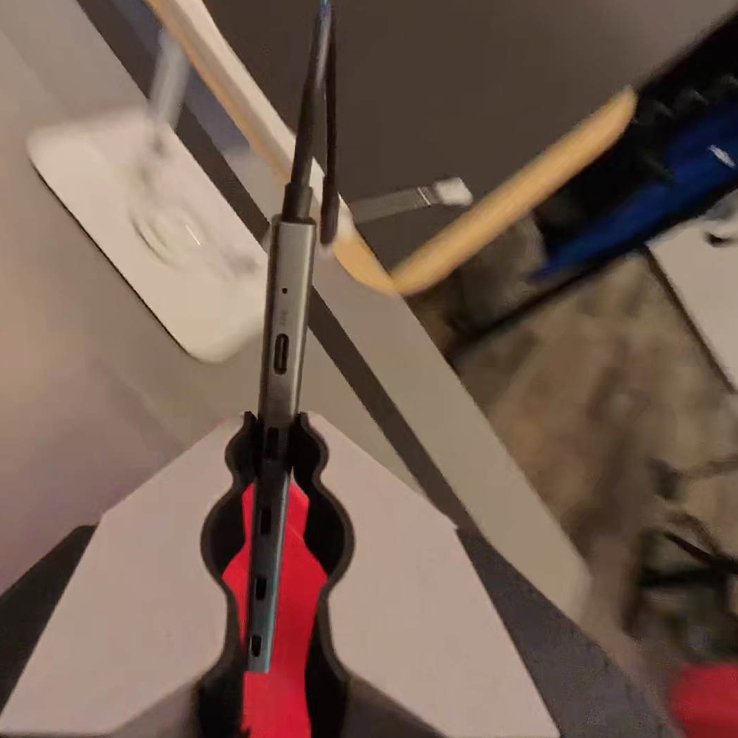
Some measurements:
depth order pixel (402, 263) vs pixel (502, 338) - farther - pixel (502, 338)
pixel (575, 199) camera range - 1936 mm
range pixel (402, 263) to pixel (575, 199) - 1663 mm
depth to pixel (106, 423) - 395 mm
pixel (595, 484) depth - 2588 mm
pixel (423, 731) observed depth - 59 mm
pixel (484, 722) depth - 62 mm
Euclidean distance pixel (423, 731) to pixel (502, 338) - 2546 mm
